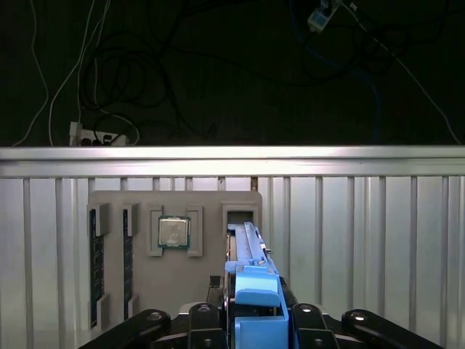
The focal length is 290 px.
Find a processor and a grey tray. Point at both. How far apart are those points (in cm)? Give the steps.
Processor: pixel (175, 233), depth ≈ 33.1 cm
Grey tray: pixel (211, 200), depth ≈ 34.4 cm
Offset across the image ≈ 5.5 cm
Depth offset = 34.4 - 33.1 = 1.3 cm
Distance = √(offset across the image² + depth offset²) = √(5.5² + 1.3²) = 5.7 cm
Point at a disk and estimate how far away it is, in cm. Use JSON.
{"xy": [247, 248], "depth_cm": 18.5}
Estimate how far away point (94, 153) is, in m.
0.347
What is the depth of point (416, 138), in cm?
120.0
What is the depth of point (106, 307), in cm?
33.4
